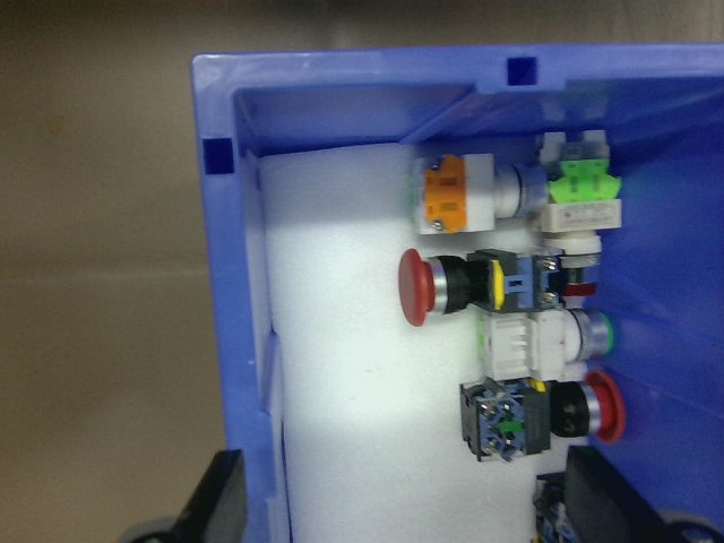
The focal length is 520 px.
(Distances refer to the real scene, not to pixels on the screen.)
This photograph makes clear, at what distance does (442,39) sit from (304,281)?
0.508 ft

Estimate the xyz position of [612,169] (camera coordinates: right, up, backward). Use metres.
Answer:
(0.128, 0.053, -0.271)

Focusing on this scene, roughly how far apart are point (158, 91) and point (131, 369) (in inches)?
5.94

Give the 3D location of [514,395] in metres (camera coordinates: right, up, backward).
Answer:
(0.076, -0.064, -0.269)

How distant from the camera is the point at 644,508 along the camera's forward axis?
11.2 centimetres

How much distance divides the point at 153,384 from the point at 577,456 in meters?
0.23

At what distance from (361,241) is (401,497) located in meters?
0.15

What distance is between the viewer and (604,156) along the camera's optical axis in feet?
0.88

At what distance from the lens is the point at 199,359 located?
295mm

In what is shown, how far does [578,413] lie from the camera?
0.27m

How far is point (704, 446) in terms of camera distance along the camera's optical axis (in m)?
0.23

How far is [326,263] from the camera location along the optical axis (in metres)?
0.28

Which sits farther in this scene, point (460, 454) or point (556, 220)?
point (460, 454)

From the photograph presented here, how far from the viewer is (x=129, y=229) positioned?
27.7 centimetres

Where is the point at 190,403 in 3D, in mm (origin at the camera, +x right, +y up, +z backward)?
(-100, -75, -297)

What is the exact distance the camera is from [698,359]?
0.23m

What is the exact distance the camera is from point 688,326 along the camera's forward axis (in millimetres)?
233

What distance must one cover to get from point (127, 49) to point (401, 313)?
0.20 meters

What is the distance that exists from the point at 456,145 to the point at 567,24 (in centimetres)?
10.6
